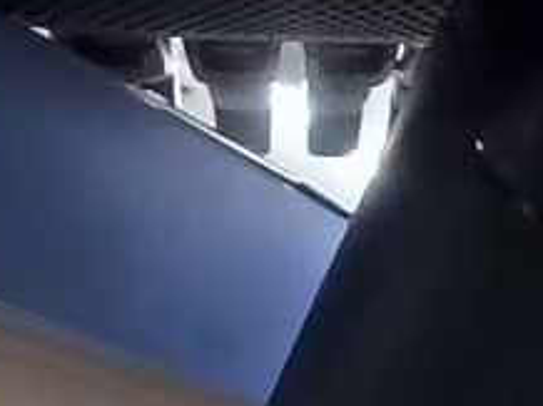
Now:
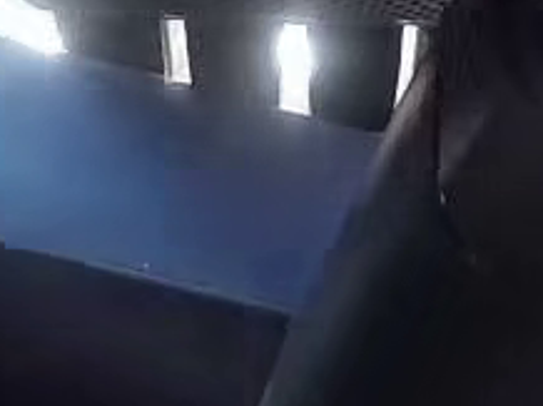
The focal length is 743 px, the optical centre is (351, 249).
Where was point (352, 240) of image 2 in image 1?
on the gripper
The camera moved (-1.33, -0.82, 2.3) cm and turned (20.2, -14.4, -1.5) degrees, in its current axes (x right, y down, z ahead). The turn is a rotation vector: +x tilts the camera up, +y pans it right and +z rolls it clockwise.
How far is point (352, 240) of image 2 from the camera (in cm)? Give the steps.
Same point in image 1: it moves with the camera, so can't triangulate
Estimated depth ≈ 6.1 cm
